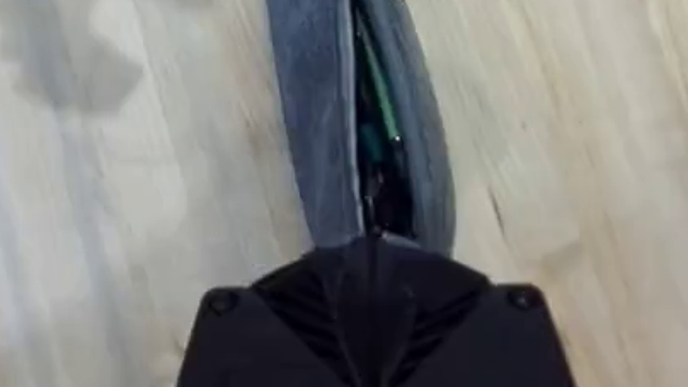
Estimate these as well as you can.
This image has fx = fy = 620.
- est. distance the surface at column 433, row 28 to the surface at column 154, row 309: 9.7 inches
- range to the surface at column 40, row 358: 14.7 inches
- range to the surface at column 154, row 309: 14.9 inches
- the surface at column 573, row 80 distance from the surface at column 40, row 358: 14.5 inches
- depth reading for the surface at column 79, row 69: 15.7 inches
